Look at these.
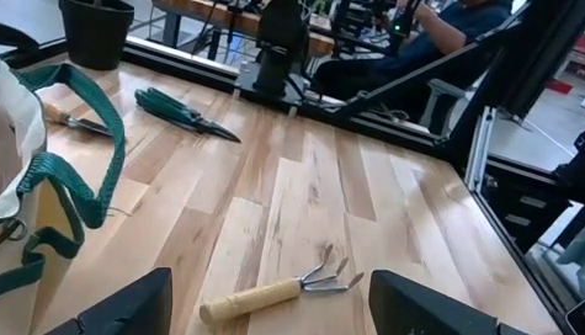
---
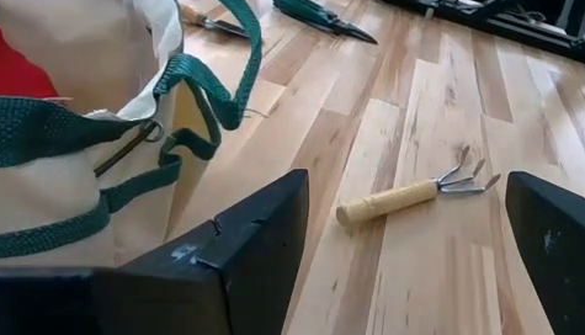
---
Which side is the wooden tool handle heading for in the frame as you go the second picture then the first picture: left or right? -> left
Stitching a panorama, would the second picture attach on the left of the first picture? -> yes
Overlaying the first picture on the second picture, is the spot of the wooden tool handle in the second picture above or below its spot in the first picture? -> above
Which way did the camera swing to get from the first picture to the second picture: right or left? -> left
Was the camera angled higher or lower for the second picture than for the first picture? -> lower
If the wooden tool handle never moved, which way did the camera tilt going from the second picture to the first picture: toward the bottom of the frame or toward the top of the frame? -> toward the top of the frame
